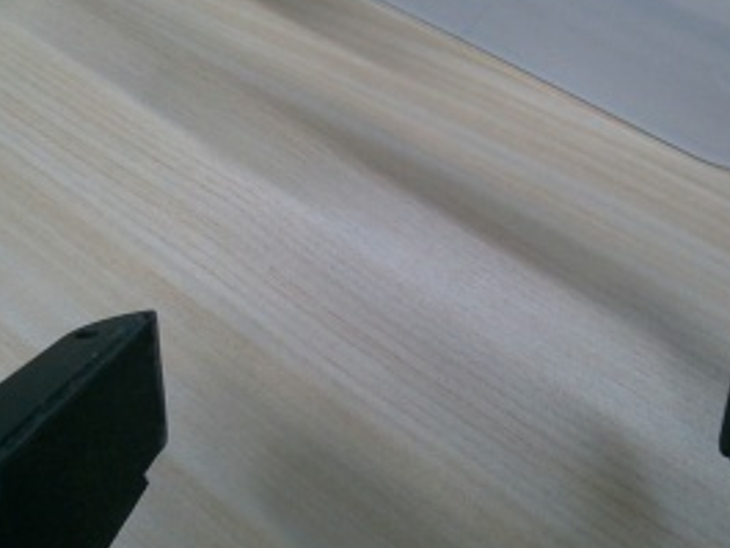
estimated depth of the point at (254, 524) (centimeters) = 10.9
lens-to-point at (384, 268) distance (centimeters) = 13.0
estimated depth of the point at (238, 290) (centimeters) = 12.9
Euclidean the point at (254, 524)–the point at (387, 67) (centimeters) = 11.1
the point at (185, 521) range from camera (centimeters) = 11.0
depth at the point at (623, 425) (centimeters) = 11.4
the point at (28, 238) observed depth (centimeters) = 13.7
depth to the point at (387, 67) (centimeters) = 15.3
